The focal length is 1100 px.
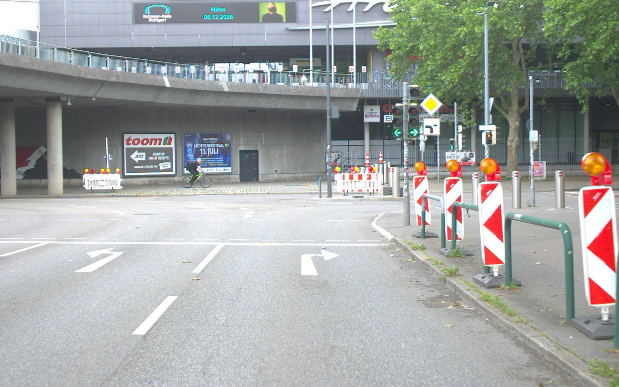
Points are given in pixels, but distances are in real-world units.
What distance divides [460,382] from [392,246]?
13.9 m

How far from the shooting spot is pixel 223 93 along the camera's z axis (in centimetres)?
6726

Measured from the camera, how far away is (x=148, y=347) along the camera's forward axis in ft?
30.9

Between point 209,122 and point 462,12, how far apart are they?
60.0 feet

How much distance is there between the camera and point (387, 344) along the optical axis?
976 cm

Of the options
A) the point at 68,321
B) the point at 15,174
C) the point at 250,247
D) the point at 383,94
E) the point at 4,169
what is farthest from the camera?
the point at 383,94

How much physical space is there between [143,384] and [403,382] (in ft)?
6.12

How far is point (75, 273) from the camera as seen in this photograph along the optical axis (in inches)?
620

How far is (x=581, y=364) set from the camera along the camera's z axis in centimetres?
826

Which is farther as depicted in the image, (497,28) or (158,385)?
(497,28)

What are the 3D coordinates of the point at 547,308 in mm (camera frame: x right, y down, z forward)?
(2461, 1211, 11313)

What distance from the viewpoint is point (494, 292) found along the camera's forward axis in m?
13.2

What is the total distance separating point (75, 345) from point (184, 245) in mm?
12399

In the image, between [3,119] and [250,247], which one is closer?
[250,247]

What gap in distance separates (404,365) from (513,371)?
87cm

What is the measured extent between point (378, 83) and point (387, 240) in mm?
50431

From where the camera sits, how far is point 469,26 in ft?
220

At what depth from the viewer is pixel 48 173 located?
6822 cm

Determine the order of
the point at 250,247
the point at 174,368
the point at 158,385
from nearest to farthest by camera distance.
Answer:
1. the point at 158,385
2. the point at 174,368
3. the point at 250,247

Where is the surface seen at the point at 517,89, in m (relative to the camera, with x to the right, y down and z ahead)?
(12.25, -5.81, 64.31)

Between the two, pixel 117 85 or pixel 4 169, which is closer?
pixel 117 85

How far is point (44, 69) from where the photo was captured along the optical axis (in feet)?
176

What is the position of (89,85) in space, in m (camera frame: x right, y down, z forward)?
(-11.54, -5.48, 58.35)
